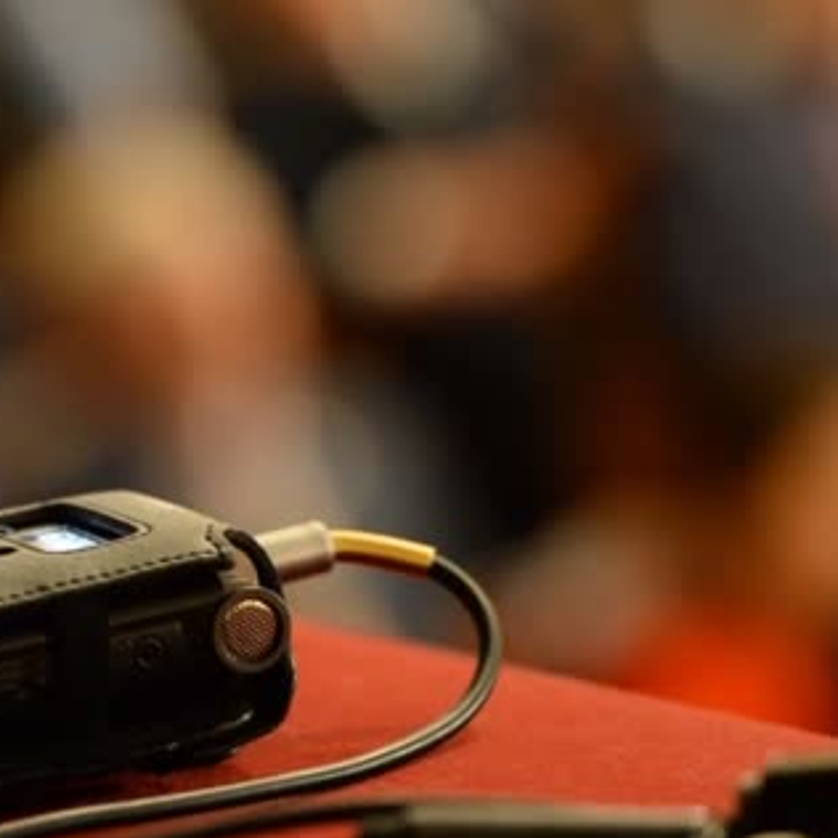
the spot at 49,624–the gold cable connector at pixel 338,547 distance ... 7.6 cm.
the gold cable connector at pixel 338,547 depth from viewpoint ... 83.8 cm.
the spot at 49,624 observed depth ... 78.4 cm.
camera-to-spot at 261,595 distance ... 79.9 cm.
